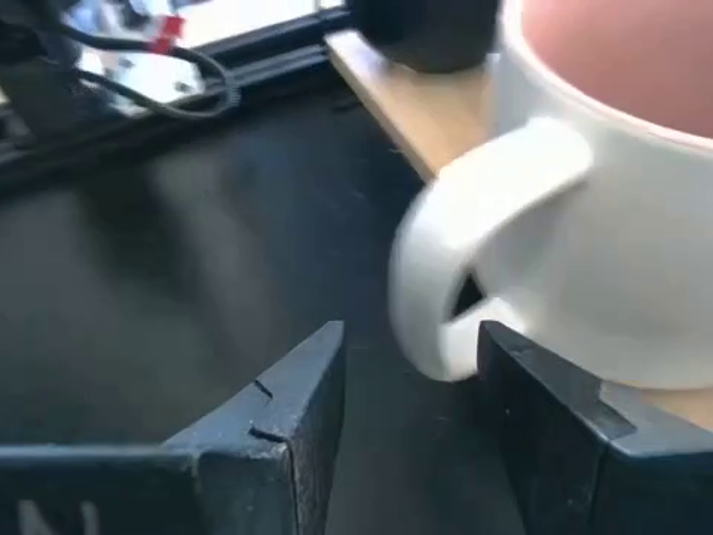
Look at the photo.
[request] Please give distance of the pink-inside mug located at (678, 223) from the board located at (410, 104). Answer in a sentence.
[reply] The board located at (410, 104) lies at a distance from the pink-inside mug located at (678, 223) of about 17.7 centimetres.
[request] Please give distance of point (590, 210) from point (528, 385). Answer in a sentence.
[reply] Point (528, 385) lies at a distance from point (590, 210) of about 3.8 centimetres.
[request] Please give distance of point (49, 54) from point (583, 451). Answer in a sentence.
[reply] Point (583, 451) lies at a distance from point (49, 54) of about 31.2 centimetres.
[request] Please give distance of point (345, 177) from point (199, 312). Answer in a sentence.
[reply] Point (199, 312) lies at a distance from point (345, 177) of about 11.2 centimetres.
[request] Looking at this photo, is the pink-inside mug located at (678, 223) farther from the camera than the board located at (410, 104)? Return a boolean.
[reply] False
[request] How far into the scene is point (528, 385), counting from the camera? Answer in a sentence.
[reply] In this image, the depth of point (528, 385) is roughly 8.0 centimetres.
